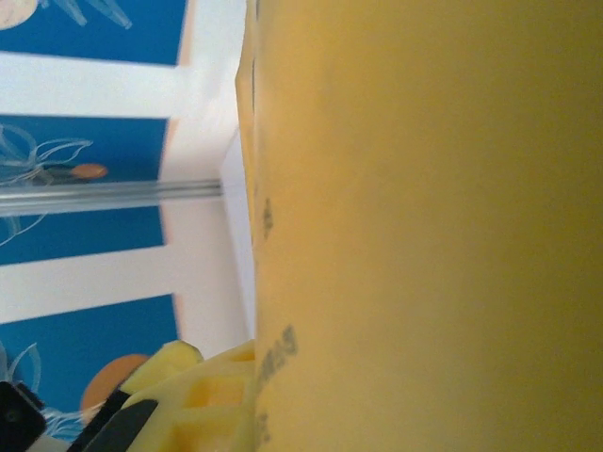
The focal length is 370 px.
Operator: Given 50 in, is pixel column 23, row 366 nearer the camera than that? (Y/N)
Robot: Y
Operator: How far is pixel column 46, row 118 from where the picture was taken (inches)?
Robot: 21.4 in
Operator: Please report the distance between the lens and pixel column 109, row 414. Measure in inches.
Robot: 9.7 in
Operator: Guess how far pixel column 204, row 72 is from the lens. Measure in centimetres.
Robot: 52.7 cm
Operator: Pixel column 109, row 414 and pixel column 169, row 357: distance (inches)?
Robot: 2.2 in
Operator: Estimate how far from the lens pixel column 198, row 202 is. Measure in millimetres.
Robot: 883 mm
